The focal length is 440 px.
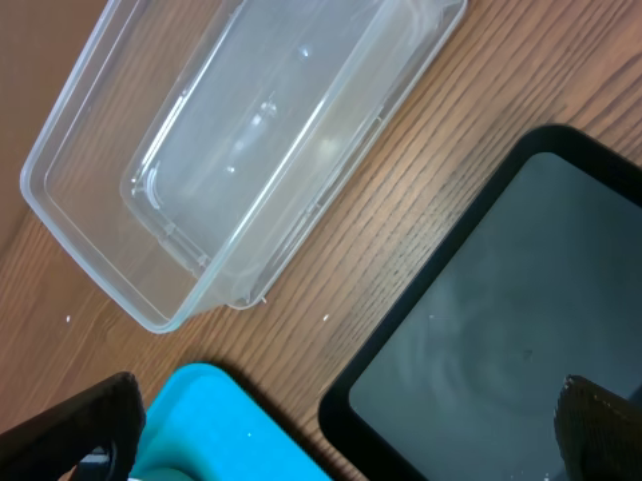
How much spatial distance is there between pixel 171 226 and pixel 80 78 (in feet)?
0.557

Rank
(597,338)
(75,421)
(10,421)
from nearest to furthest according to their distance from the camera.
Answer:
(75,421), (597,338), (10,421)

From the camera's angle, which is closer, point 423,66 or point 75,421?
point 75,421

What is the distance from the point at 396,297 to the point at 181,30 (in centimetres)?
32.0

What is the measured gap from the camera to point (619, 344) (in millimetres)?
273

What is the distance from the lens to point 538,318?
0.292m

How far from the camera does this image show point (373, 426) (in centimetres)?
33.7

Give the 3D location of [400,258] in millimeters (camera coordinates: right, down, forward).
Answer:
(62, 14, 334)

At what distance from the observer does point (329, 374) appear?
357 mm

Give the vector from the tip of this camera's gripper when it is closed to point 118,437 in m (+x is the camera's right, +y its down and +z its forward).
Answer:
(-0.046, 0.005, -0.006)

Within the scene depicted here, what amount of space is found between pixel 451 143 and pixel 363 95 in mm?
75

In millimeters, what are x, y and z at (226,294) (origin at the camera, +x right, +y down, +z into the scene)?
(-71, 41, 335)

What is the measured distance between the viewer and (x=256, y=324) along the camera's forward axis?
38.5cm

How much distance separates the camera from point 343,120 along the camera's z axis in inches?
12.34

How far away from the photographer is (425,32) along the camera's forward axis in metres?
0.319

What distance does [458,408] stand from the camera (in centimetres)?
31.3

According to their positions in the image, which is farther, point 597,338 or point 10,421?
point 10,421

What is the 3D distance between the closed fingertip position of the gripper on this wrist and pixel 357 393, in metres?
0.263

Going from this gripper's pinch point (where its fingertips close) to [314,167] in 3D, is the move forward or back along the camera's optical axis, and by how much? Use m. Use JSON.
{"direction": "forward", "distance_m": 0.230}

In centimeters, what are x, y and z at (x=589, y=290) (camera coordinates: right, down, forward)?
(18.0, 3.4, 27.9)

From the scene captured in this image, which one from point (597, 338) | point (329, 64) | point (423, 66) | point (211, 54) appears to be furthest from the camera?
point (211, 54)

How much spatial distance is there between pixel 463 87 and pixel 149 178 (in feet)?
0.976

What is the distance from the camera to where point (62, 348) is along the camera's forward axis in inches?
18.81

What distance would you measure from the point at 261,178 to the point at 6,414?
41.9 cm

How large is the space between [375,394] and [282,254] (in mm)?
135

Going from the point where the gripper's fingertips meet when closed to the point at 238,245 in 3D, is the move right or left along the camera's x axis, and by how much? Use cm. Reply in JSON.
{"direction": "left", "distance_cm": 5.8}

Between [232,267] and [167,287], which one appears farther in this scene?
[167,287]
